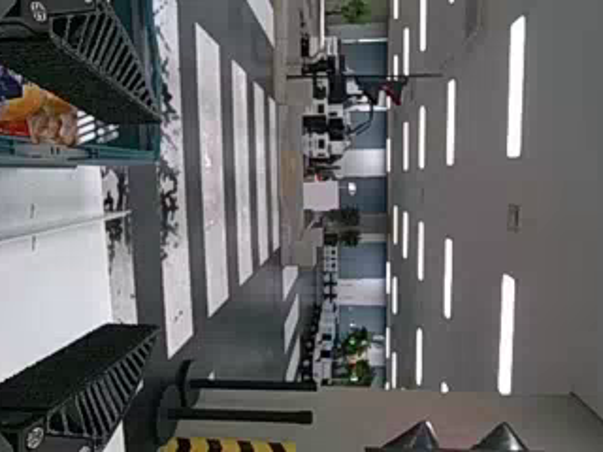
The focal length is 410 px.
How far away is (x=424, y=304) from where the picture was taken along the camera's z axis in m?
8.09

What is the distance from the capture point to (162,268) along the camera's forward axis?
2438mm

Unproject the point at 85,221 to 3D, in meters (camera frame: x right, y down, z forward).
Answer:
(-0.275, -0.006, 0.521)

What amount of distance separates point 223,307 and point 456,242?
3773 millimetres

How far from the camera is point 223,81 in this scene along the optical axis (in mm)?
3609

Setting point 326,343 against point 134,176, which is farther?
point 326,343

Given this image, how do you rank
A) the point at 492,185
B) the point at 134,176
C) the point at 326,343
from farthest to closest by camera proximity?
the point at 326,343, the point at 492,185, the point at 134,176

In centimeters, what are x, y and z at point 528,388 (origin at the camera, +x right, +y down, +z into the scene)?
(199.0, 143.0, 354.6)

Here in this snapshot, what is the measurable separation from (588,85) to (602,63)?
0.17 meters

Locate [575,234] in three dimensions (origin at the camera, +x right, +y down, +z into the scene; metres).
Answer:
(1.922, 0.060, 2.831)

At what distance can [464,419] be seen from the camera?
8.632 ft

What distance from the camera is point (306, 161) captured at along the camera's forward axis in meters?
9.46

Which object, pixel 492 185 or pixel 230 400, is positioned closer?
pixel 230 400

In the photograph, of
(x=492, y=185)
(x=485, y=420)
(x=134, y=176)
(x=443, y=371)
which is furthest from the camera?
(x=443, y=371)

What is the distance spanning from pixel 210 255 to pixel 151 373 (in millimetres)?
1141

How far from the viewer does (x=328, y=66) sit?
8.51 meters

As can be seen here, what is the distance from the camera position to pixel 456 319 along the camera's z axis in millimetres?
5825

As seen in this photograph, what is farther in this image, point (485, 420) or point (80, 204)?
point (485, 420)

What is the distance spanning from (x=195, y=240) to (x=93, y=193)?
7.958ft

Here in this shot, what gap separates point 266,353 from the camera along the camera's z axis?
5.48 meters

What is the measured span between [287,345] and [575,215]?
5349 mm

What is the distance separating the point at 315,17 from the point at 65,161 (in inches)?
412.99

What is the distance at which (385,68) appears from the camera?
12848 mm
